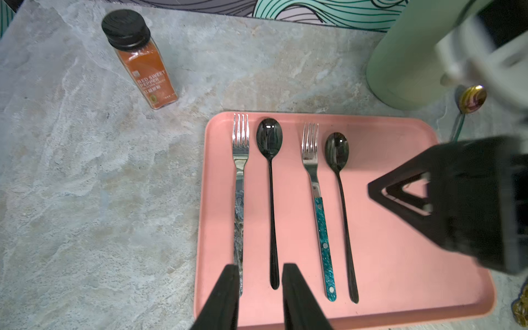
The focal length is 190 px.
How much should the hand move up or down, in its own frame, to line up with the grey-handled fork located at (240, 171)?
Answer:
0.035 m down
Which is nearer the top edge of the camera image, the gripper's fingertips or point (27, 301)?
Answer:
the gripper's fingertips
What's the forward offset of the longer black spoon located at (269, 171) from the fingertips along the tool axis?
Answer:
0.171 m
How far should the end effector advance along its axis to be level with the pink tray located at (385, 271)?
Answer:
0.093 m
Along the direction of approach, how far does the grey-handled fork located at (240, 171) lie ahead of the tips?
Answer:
0.166 m
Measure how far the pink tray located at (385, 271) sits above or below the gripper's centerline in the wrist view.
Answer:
0.134 m down
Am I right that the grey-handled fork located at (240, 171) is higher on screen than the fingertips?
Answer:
yes
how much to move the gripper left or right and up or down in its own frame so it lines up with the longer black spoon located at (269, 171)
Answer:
0.012 m right, 0.038 m down
